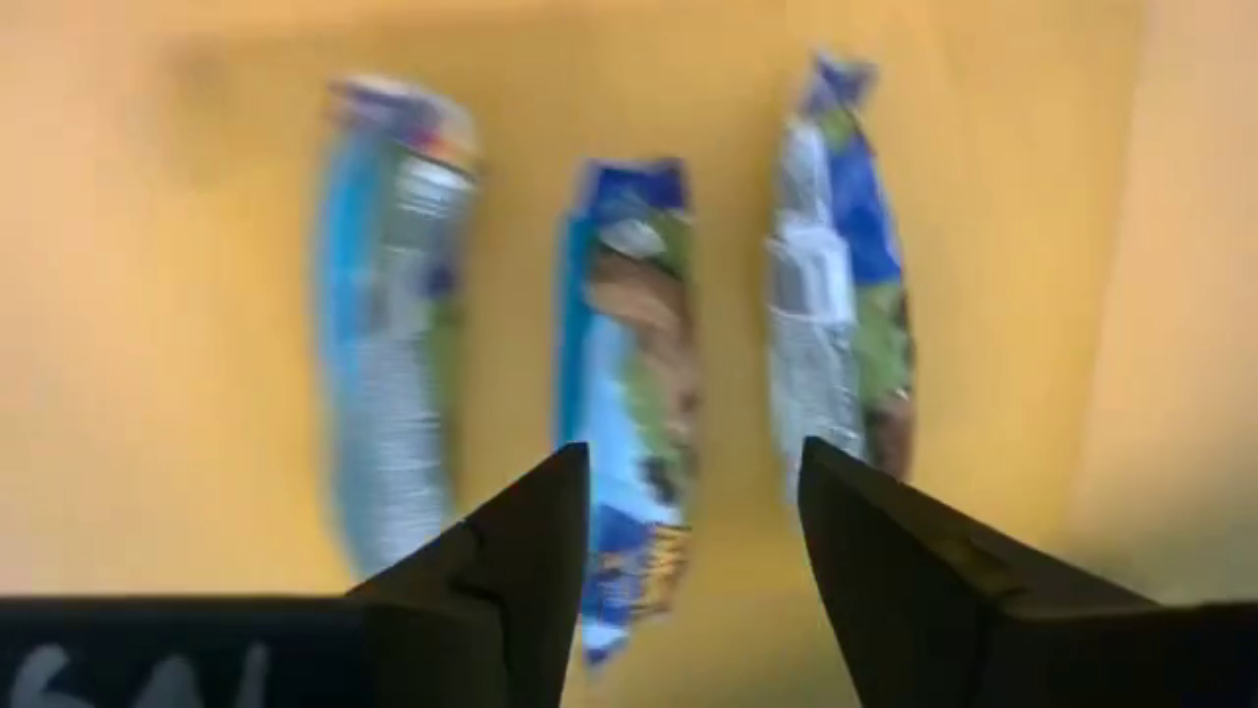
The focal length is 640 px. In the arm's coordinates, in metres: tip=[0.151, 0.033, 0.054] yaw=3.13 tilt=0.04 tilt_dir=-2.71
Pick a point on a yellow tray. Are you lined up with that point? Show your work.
Yellow tray: pixel (179, 295)
Where the gripper would land: (674, 390)
Error right in the picture ~ -0.120 m
Error up in the picture ~ 0.017 m
Picture right, in the arm's axes = (cos(yaw), sin(yaw)) = (cos(3.13), sin(3.13)) = (-1.000, 0.012)
Picture up, in the arm's axes = (-sin(yaw), cos(yaw)) = (-0.012, -1.000)
Move = error right * picture right + error up * picture up = -0.120 * (-1.000, 0.012) + 0.017 * (-0.012, -1.000) = (0.120, -0.018) m
Target = tip + move = (0.151, 0.033) + (0.120, -0.018) = (0.271, 0.015) m
Distance to move = sqrt(0.120**2 + (-0.018)**2) = 0.121 m
Lined up (within 0.02 m)? 0.121 >= 0.02, so no
